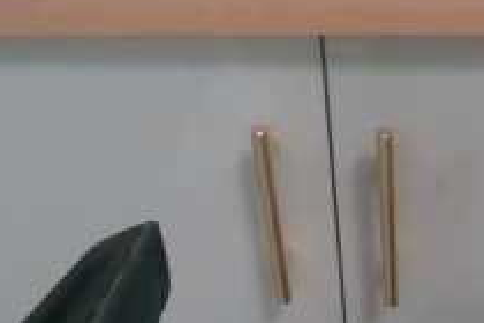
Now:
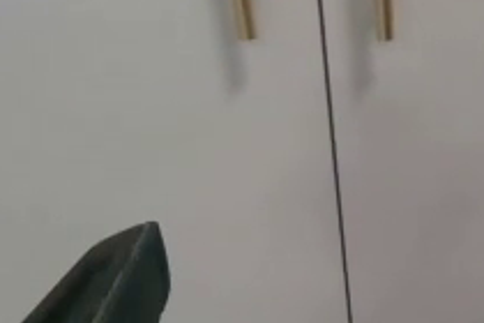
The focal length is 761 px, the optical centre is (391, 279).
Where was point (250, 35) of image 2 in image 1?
[286, 299]
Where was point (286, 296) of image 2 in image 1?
out of view
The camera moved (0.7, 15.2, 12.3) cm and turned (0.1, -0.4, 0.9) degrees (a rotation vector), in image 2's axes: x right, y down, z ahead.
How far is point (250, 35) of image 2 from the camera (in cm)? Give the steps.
In image 1: (286, 299)
Lens distortion: small
With the camera's turn undone = (286, 299) rotated by (-0.1, 0.4, -0.9) degrees = (292, 302)
Parallax in y = 302 - 35 = 267 px
Pixels from centre = 302 - 279 = 23 px
Depth = (focal length * move down - pixels from centre * move ahead) / parallax = (761 * 15.2 - 23 * 12.3) / 267 = (11567.2 - 282.9) / 267 = 11284.3 / 267 = 42.3 cm
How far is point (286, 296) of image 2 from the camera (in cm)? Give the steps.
In image 1: out of view, so can't triangulate
Depth by eye ≈ 58.8 cm
